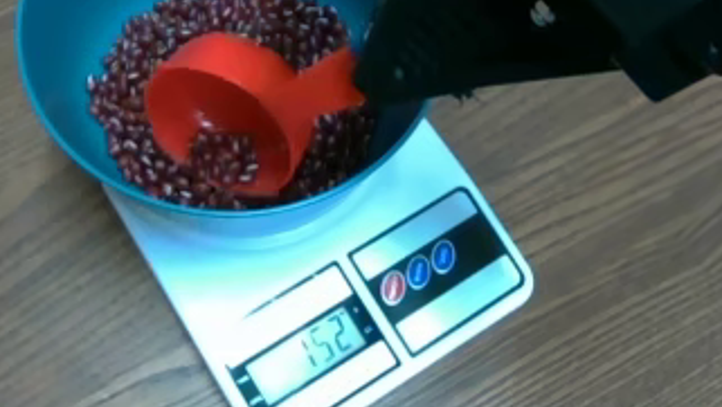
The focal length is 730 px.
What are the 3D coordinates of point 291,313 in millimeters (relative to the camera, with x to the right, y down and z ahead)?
(-32, 50, 327)

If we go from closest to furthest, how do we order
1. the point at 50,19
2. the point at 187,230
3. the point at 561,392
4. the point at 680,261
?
the point at 50,19
the point at 187,230
the point at 561,392
the point at 680,261

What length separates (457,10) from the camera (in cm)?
20.1

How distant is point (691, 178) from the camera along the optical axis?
0.40 meters

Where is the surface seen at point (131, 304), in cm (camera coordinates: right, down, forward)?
(-11.0, 4.8, 33.9)

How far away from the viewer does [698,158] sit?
1.332 ft

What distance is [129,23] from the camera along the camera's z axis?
33.9cm

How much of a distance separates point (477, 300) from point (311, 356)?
3.24 inches

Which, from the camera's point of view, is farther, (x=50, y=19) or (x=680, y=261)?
(x=680, y=261)

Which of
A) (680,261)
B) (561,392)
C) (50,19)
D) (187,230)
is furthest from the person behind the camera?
(680,261)

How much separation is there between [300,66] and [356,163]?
0.172 feet

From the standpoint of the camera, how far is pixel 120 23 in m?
0.34

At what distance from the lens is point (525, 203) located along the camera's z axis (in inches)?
15.11

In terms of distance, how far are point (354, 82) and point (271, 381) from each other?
15.1cm

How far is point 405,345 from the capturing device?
333 mm

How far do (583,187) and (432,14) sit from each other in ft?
0.70

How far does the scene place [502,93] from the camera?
407 mm

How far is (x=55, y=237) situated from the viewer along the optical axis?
347 mm

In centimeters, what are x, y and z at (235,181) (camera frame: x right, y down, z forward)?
(-5.0, -0.9, 28.6)

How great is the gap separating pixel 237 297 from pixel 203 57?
0.12 metres

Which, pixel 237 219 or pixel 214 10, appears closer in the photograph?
pixel 237 219

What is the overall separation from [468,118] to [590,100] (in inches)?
2.74

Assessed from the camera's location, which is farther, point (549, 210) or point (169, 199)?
point (549, 210)
